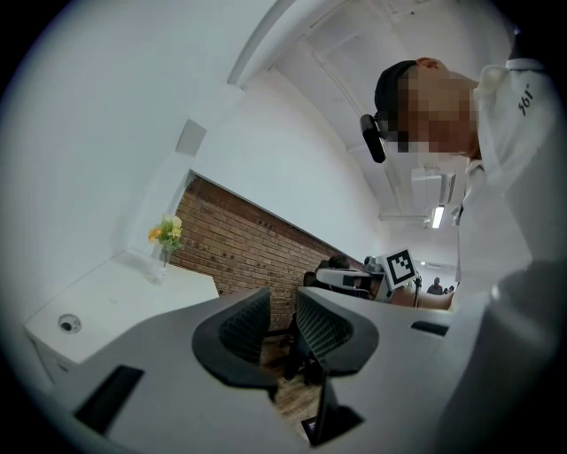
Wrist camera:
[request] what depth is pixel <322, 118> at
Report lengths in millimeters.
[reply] 1548 millimeters
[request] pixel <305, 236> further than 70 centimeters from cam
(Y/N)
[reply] Y
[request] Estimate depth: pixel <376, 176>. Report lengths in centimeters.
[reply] 223.9 centimeters
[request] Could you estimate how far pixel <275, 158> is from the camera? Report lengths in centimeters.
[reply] 116.7 centimeters
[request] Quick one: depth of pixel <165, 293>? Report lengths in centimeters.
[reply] 42.4 centimeters
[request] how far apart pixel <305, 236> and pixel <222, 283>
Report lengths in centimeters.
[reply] 106.7 centimeters
